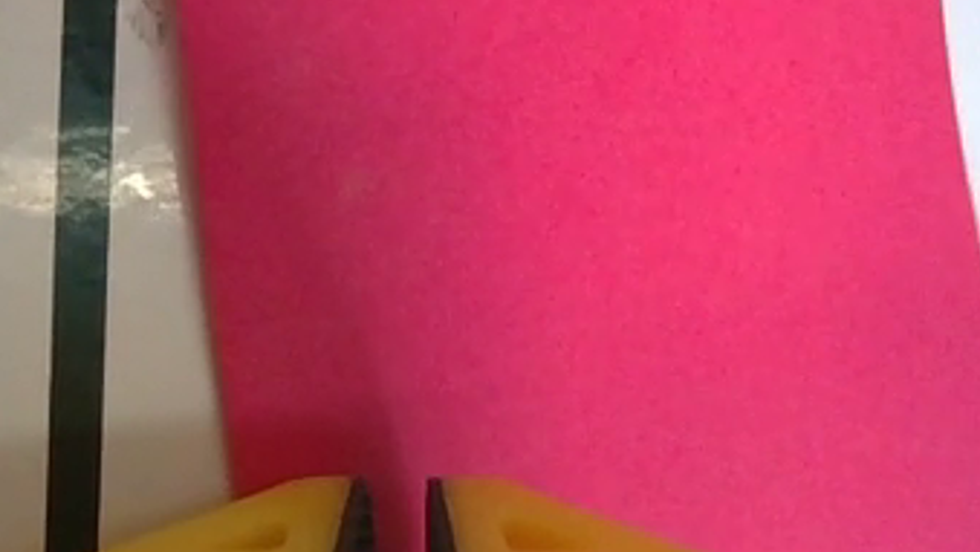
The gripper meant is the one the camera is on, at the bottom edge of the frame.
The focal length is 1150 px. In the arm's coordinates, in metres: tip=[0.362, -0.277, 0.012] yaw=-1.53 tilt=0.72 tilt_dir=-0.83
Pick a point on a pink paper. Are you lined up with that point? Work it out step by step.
Pink paper: pixel (588, 212)
Where the gripper would land if it went straight down: (384, 520)
Error right in the image: about 0.022 m
Error up in the image: about 0.024 m
Image right, in the arm's axes = (cos(yaw), sin(yaw)) = (cos(-1.53), sin(-1.53)) = (0.041, -0.999)
Image up, in the arm's axes = (-sin(yaw), cos(yaw)) = (0.999, 0.041)
Move = error right * image right + error up * image up = 0.022 * (0.041, -0.999) + 0.024 * (0.999, 0.041) = (0.025, -0.021) m
Goal = tip + move = (0.362, -0.277) + (0.025, -0.021) = (0.387, -0.298) m
Length of the move = sqrt(0.025^2 + (-0.021)^2) = 0.033 m
Lined up (within 0.02 m)? 0.033 >= 0.02, so no
